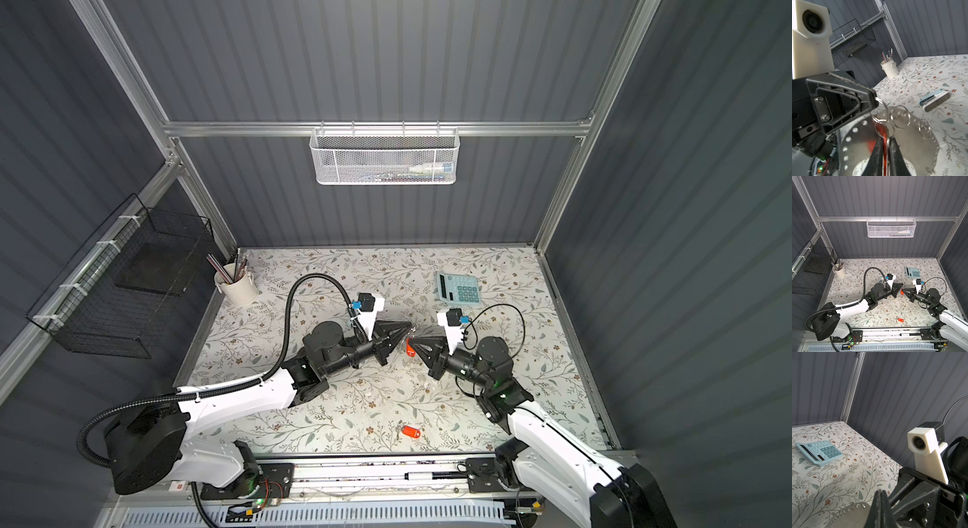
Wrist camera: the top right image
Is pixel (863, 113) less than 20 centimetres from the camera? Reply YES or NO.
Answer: YES
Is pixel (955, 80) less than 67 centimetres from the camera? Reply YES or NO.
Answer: YES
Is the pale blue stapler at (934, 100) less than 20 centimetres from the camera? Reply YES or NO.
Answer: NO
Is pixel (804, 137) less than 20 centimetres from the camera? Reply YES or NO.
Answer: YES
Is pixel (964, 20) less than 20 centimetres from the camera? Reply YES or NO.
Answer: NO
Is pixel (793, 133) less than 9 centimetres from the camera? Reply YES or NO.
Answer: NO
